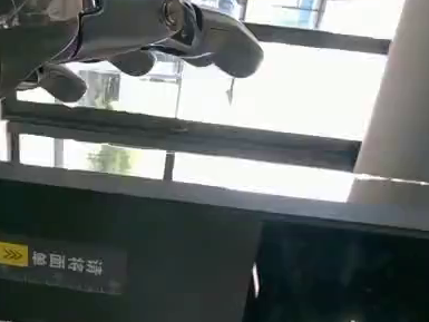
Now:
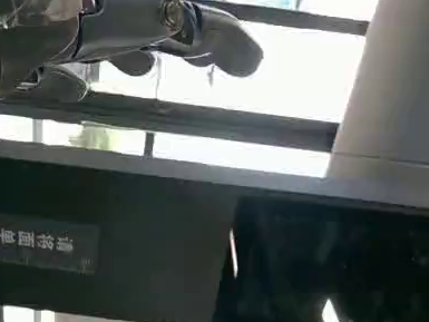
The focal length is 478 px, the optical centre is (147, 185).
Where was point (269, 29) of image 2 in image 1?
[287, 48]
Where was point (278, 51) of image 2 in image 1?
[293, 67]
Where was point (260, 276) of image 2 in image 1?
[283, 300]
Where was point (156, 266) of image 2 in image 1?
[181, 289]
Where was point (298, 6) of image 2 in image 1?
[317, 24]
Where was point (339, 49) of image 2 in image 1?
[359, 66]
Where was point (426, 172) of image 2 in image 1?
out of view
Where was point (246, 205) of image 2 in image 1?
[269, 230]
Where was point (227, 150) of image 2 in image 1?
[248, 169]
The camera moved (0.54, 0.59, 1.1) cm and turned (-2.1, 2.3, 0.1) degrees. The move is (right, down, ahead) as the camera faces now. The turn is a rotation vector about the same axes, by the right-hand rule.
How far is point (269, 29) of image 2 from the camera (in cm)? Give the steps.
Match in image 1: (287, 48)
Lens distortion: small
With the camera's turn undone = (287, 48) rotated by (2.1, -2.3, -0.1) degrees = (268, 30)
Parallax in x = 268 - 269 = -1 px, too small to triangulate
Estimated depth ≈ 170.7 cm
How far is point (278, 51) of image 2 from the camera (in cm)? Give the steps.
Match in image 1: (293, 67)
Lens distortion: small
With the camera's turn undone = (293, 67) rotated by (2.1, -2.3, -0.1) degrees = (273, 49)
Parallax in x = 273 - 278 = -5 px, too small to triangulate
Estimated depth ≈ 173.6 cm
